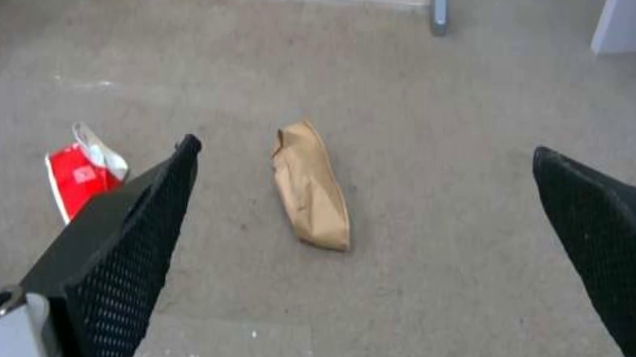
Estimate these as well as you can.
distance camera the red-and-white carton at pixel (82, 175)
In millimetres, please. The camera is separated from the red-and-white carton at pixel (82, 175) by 589 millimetres.
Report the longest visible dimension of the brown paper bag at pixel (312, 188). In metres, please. The longest measurement of the brown paper bag at pixel (312, 188) is around 0.185 metres.
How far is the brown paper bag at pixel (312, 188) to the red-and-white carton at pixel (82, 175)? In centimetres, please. A string stretched from the brown paper bag at pixel (312, 188) to the red-and-white carton at pixel (82, 175) would measure 34.8 centimetres.
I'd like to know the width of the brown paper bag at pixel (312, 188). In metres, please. The estimated width of the brown paper bag at pixel (312, 188) is 0.081 metres.
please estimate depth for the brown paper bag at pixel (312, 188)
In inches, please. The estimated depth of the brown paper bag at pixel (312, 188) from the camera is 21.8 inches.
